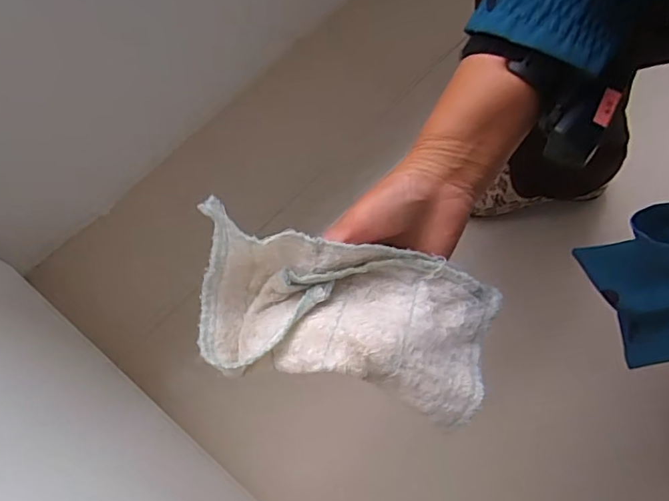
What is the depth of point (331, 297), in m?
0.322
